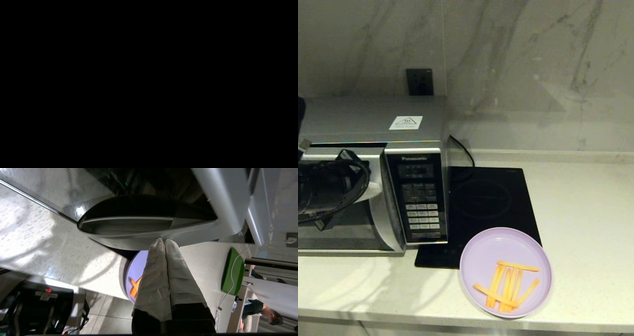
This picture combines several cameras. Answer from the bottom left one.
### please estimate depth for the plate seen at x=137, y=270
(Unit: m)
About 0.422 m

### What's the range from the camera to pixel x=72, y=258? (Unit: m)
About 0.300 m

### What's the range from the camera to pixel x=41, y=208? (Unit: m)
About 0.253 m

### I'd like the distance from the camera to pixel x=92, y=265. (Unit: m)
About 0.333 m

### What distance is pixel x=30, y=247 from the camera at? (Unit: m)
About 0.250 m

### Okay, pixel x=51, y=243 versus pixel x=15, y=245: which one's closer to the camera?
Pixel x=15, y=245

